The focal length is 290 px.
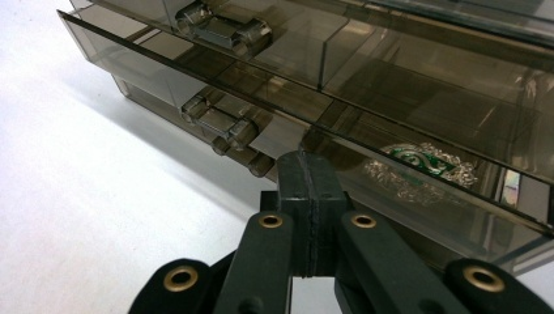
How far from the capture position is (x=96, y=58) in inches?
6.16

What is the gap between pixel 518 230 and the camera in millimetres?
63

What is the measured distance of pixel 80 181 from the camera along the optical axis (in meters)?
0.163

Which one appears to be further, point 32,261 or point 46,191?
point 46,191

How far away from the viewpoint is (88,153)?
0.175 m

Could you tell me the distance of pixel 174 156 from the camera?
17.3cm

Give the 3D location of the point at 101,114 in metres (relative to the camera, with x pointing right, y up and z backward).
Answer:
(-0.122, 0.029, -0.197)

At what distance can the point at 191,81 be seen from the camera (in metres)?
0.108

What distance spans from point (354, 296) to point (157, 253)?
4.19 inches

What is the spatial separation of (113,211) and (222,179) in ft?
0.196

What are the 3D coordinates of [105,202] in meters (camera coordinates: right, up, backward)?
(-0.094, -0.025, -0.154)

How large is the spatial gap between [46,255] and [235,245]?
0.092 meters

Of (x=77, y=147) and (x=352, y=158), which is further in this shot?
(x=77, y=147)

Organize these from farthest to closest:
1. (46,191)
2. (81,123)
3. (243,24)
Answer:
(81,123)
(46,191)
(243,24)

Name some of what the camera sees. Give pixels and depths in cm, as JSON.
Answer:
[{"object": "drawer", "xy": [420, 177], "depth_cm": 7.1}]

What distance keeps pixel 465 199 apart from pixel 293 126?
0.050 m

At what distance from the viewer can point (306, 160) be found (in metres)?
0.089

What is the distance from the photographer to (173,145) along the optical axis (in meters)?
0.177
